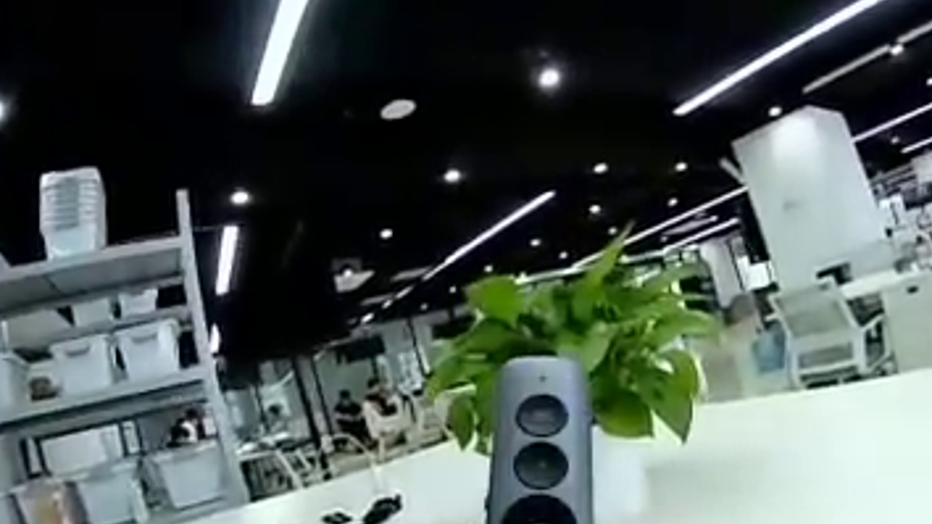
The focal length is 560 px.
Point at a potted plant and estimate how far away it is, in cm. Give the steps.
Position in the image: (620, 319)
Edges: (475, 310), (694, 408)
Apparent size = sqrt((694 - 475)^2 + (408 - 310)^2) = 240 px
Real size ≈ 28.3 cm
Distance from the camera = focal length * real size / apparent size = 560 * 28.3 / 240 = 66.0 cm
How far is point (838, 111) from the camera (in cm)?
496.6
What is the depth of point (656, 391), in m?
0.610
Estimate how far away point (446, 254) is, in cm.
541.3
